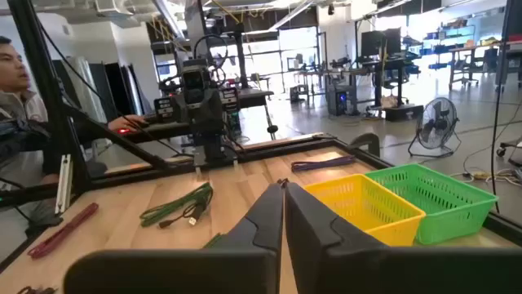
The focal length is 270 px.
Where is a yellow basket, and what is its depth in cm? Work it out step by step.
Position in the image: (378, 211)
Edges: (328, 181), (415, 234)
Apparent size = sqrt((415 - 328)^2 + (234 - 181)^2) = 102 px
Real size ≈ 15.3 cm
Depth = focal length * real size / apparent size = 270 * 15.3 / 102 = 40.5 cm
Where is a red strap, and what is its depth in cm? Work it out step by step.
Position in the image: (50, 244)
Edges: (32, 257), (98, 206)
Apparent size = sqrt((98 - 32)^2 + (257 - 206)^2) = 83 px
Real size ≈ 15.3 cm
Depth = focal length * real size / apparent size = 270 * 15.3 / 83 = 49.8 cm
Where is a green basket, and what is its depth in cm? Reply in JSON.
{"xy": [425, 188], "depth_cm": 45.4}
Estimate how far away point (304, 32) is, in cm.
456.2
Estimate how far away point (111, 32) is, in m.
4.170
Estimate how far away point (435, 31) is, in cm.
454.2
